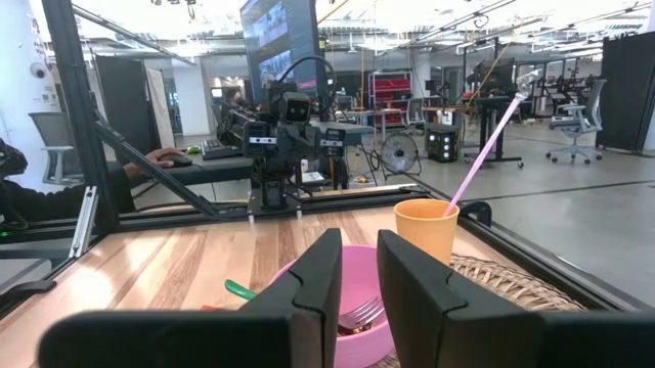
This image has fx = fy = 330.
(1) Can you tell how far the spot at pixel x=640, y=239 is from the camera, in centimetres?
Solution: About 238.9 centimetres from the camera.
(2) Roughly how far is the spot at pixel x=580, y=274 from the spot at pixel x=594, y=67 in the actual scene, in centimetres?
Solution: About 489.6 centimetres apart.
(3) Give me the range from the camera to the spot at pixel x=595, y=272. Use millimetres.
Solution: The camera is 2006 millimetres from the spot at pixel x=595, y=272.
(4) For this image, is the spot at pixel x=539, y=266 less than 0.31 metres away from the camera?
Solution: Nope
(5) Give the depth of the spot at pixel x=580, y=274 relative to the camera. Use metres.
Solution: It's roughly 1.990 metres from the lens.
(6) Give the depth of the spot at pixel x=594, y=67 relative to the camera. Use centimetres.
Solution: It's about 527.5 centimetres away.
